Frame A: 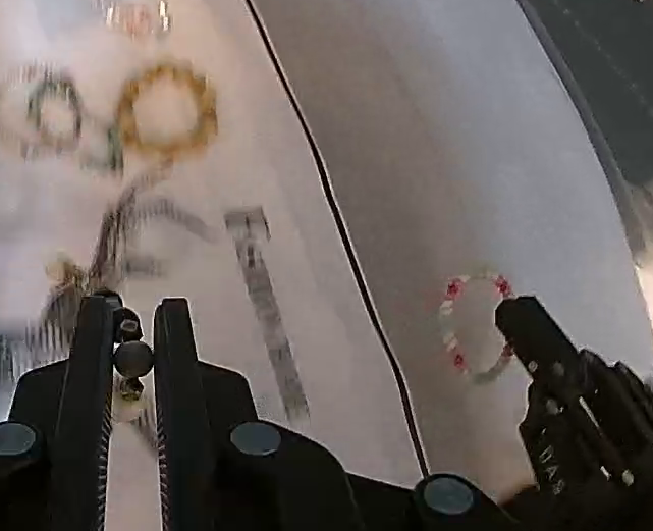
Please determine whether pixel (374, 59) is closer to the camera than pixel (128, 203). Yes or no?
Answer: No.
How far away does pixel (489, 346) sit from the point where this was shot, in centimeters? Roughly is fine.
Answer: Approximately 45 cm.
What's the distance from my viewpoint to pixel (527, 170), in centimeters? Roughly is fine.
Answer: Approximately 54 cm.
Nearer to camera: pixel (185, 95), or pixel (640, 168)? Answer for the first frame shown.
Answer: Pixel (185, 95).
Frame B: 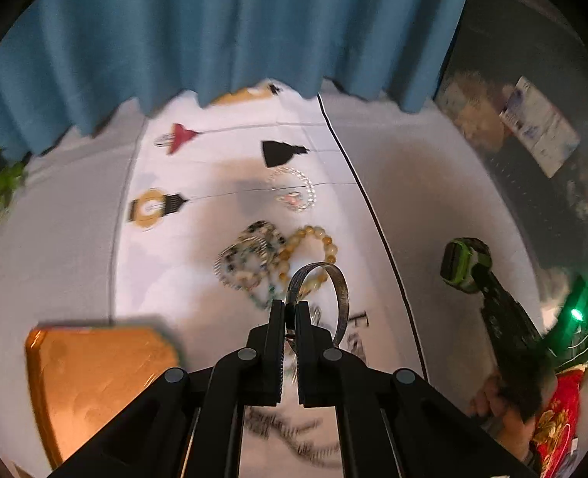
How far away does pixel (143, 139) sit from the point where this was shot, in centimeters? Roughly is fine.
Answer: Approximately 31 cm.
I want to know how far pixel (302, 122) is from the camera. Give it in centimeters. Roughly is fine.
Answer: Approximately 36 cm.
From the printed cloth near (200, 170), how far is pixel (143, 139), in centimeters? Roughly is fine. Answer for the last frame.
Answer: Approximately 15 cm.
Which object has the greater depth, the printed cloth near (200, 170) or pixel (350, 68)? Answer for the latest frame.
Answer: Pixel (350, 68).
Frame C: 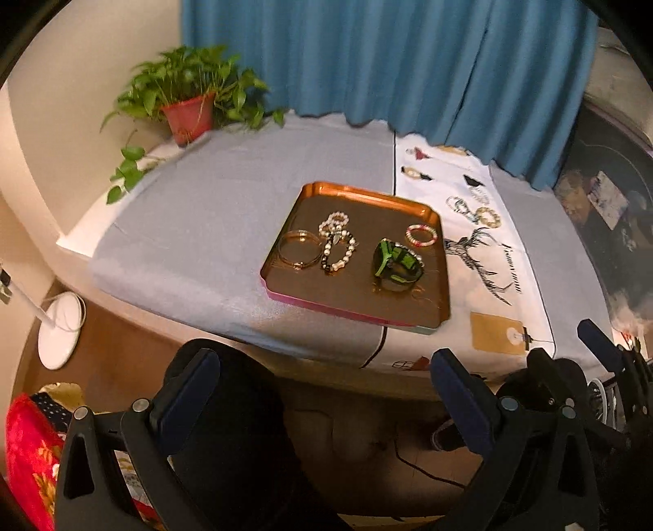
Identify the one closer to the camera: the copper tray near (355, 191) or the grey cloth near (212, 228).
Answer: The grey cloth.
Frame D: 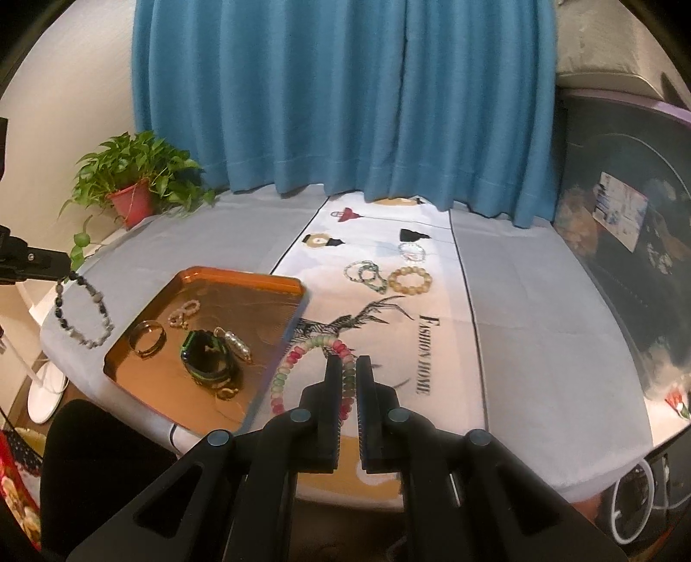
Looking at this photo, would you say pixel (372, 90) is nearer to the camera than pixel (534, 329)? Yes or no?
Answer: No.
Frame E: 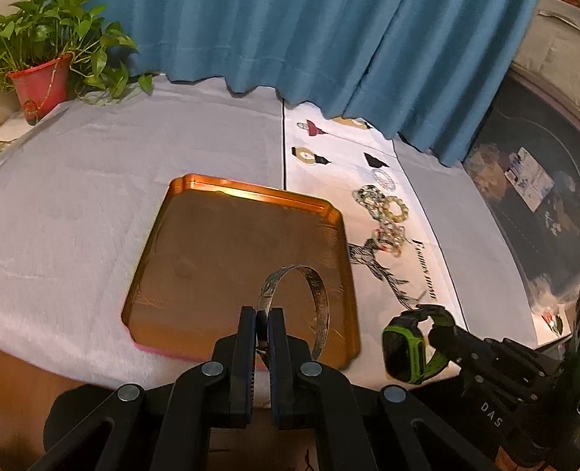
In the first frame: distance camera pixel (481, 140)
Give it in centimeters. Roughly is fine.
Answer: Approximately 52 cm.
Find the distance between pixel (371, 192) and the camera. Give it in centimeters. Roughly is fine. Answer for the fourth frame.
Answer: Approximately 63 cm.
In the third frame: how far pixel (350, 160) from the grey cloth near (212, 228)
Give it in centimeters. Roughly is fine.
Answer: Approximately 35 cm.
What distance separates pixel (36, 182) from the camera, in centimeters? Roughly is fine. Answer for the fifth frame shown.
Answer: Approximately 28 cm.
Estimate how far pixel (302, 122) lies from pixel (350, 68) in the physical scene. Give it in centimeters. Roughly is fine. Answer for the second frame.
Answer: Approximately 17 cm.
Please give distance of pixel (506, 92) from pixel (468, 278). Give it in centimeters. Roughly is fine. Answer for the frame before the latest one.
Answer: Approximately 46 cm.
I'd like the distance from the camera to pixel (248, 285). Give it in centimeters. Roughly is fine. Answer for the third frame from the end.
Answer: Approximately 32 cm.
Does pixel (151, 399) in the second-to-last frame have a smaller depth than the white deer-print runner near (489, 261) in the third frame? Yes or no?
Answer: Yes.
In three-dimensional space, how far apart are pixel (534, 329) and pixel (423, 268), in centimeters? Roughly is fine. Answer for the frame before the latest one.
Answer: Approximately 22 cm.
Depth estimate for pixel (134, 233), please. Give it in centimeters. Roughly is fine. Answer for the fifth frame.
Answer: Approximately 30 cm.
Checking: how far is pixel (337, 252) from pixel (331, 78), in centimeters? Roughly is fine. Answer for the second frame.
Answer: Approximately 39 cm.
